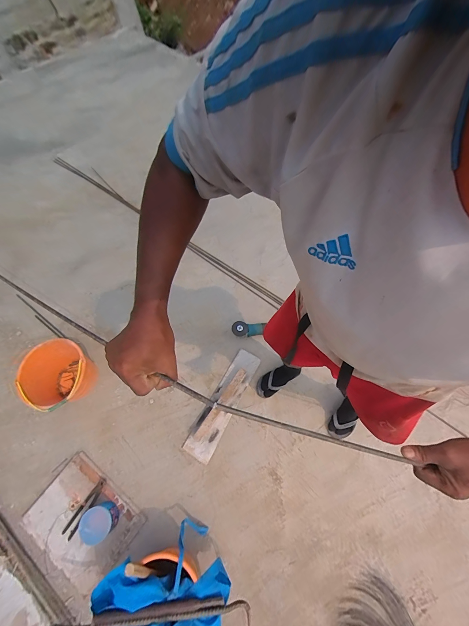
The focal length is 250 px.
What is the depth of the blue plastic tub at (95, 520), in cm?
106.3
